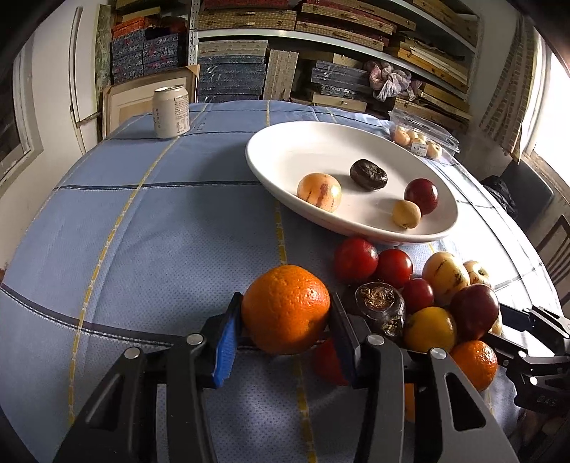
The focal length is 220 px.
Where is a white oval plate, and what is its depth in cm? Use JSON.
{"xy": [285, 157], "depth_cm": 25.5}
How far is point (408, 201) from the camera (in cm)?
18.3
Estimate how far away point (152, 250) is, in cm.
15.3
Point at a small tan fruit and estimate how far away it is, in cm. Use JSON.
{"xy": [406, 214], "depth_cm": 18.0}
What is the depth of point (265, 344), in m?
0.10
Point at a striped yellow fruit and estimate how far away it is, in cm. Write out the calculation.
Position in the image: (320, 192)
Edge pixels: (300, 180), (341, 199)
Size in the image = √((341 − 300)² + (199 − 180)²) = 45 px
Physical size ≈ 3.7 cm
Depth = focal length × physical size / size in the image = 220 × 3.7 / 45 = 18.1 cm
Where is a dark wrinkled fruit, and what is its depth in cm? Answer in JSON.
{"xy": [368, 175], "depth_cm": 21.9}
